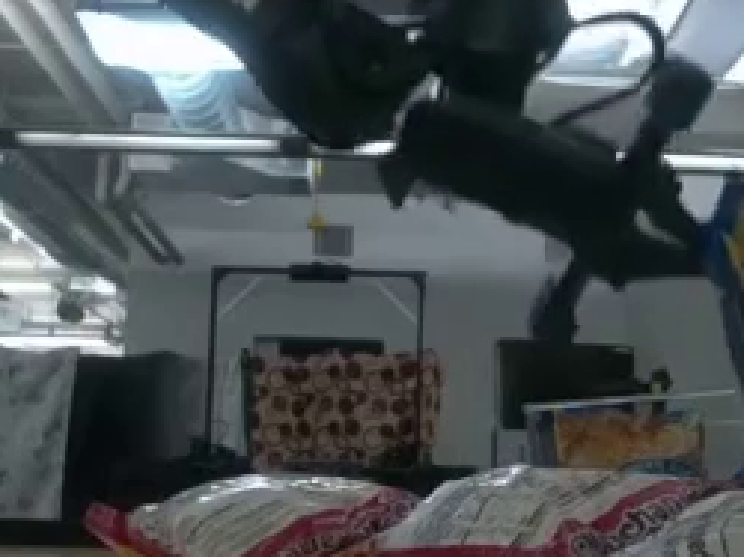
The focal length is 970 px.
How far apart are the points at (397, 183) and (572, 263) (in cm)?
12.2
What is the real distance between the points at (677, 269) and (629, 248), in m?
0.031
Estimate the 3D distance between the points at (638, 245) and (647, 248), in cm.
0.5
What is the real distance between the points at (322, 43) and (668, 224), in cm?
21.4
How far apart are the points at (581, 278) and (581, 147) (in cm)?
8.1
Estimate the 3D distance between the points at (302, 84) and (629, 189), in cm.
19.0
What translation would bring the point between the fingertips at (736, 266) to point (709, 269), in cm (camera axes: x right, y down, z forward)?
-1.9, 0.3, -1.0
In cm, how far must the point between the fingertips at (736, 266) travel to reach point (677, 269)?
4.4
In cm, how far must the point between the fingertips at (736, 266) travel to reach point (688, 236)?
4.8
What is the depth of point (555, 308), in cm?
57.5
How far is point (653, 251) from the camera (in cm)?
55.8
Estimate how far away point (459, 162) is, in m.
0.536
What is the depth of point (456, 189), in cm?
55.1
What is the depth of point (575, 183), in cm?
54.0
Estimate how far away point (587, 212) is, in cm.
54.5
